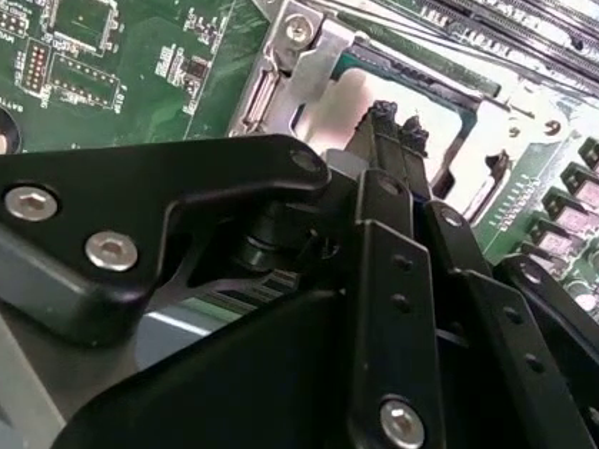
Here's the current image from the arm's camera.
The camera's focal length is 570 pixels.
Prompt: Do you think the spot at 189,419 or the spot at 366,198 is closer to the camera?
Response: The spot at 189,419.

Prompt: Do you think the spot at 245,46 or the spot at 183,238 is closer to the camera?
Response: The spot at 183,238.

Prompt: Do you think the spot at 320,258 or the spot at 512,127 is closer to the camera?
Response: The spot at 320,258.

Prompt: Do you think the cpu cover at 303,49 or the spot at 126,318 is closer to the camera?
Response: The spot at 126,318.

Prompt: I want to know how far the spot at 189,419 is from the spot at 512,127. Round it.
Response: 5 inches.

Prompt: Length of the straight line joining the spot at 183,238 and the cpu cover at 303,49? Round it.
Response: 3 inches.

